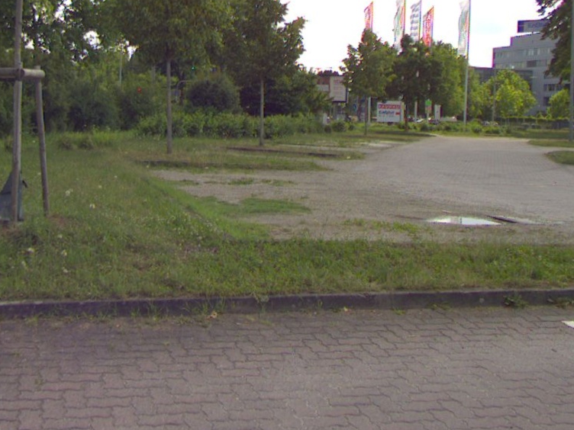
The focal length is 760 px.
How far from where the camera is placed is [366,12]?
75.1 meters

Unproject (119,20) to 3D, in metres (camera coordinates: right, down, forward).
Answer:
(-4.17, -4.69, 18.42)

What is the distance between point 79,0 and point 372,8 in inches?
1699

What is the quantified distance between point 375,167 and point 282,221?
37.0 ft

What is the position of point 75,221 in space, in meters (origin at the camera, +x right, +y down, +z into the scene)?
(-1.89, 0.07, 6.65)

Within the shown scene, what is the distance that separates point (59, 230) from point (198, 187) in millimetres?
6070

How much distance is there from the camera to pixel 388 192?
13.2 m

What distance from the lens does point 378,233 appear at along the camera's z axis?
8524 mm

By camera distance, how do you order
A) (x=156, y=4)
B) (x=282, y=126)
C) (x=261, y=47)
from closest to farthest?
(x=156, y=4)
(x=261, y=47)
(x=282, y=126)

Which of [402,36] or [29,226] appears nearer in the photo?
[29,226]

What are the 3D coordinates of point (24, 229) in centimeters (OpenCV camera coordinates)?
(-217, 13, 612)

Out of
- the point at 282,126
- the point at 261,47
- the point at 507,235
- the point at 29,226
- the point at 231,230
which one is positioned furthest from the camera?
the point at 282,126

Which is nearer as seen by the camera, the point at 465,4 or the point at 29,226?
the point at 29,226

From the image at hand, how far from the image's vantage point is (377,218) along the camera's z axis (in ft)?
31.0

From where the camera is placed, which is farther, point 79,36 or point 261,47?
point 79,36

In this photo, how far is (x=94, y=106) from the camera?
2771cm

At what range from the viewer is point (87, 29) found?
38244 millimetres

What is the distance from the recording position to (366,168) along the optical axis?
18.9 meters

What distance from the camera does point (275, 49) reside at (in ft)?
81.3

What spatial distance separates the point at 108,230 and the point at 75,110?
72.5 ft

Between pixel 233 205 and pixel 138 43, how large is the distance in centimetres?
956

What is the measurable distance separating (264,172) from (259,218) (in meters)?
7.28

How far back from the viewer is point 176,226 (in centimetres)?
738
